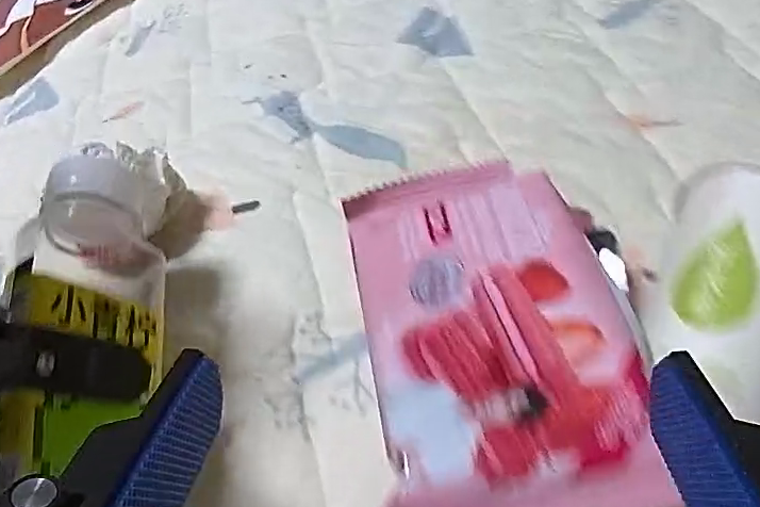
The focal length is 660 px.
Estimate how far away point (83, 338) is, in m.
0.161
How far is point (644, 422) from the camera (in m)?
0.139
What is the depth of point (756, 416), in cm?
14.7
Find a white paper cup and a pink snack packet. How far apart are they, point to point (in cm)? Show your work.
White paper cup: pixel (757, 255), depth ≈ 16.2 cm
Pink snack packet: pixel (509, 365), depth ≈ 15.8 cm
Offset across the image ≈ 7.3 cm
Depth offset = 16.2 − 15.8 = 0.4 cm
Distance = √(offset across the image² + depth offset²) = √(7.3² + 0.4²) = 7.3 cm
